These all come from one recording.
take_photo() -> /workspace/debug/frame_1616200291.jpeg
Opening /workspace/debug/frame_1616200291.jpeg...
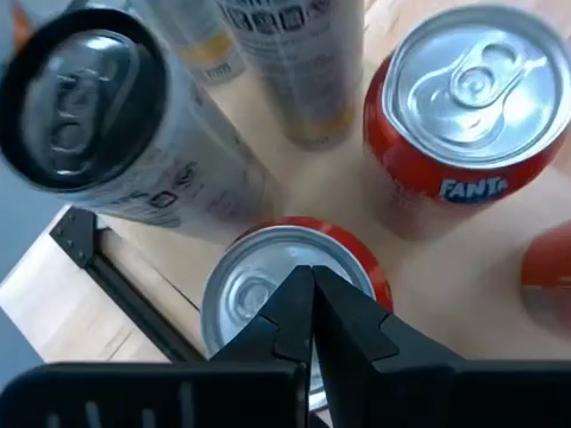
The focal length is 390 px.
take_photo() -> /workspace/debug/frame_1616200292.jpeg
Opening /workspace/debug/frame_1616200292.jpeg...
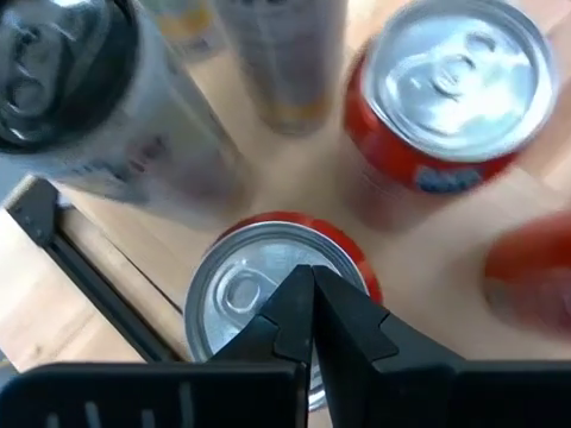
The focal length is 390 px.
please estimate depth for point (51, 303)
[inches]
16
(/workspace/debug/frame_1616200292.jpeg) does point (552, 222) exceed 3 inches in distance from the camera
Yes.
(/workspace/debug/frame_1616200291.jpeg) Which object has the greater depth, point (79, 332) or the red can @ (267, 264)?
point (79, 332)
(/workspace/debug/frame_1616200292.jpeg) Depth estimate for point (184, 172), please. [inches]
5
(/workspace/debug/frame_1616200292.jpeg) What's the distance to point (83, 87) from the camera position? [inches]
4
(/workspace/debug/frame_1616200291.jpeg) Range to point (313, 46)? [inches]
5
